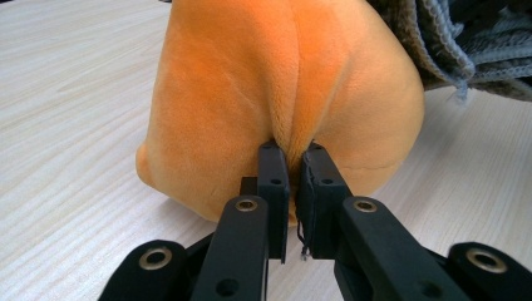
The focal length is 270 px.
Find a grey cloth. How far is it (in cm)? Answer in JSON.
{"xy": [481, 58], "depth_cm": 14.2}
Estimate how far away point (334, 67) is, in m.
0.090
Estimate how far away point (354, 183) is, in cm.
11.9
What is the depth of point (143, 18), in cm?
28.8
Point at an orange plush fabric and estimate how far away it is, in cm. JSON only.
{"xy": [289, 72], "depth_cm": 8.9}
